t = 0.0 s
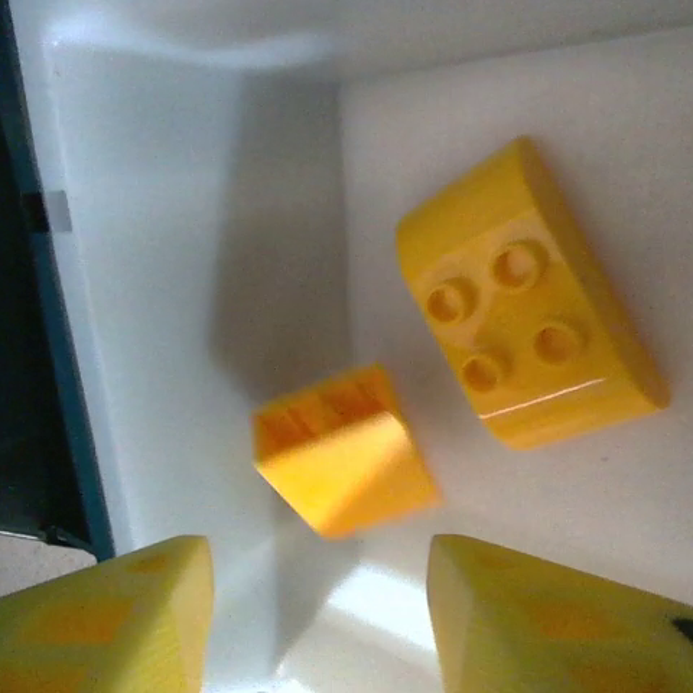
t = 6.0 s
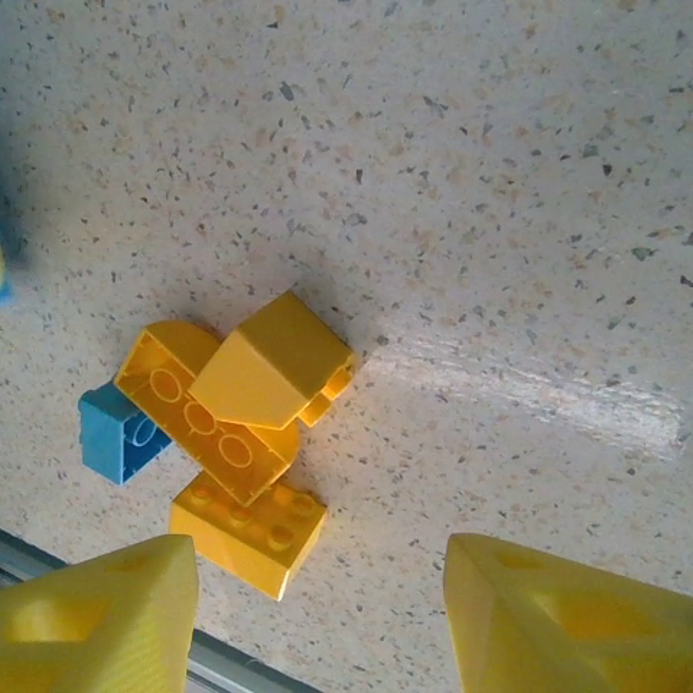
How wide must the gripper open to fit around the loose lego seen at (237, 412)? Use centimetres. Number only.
2.8
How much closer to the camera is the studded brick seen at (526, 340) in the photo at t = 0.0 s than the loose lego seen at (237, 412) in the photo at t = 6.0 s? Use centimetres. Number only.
5.7
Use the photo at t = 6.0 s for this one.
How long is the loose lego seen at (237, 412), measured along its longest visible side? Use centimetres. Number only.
4.2
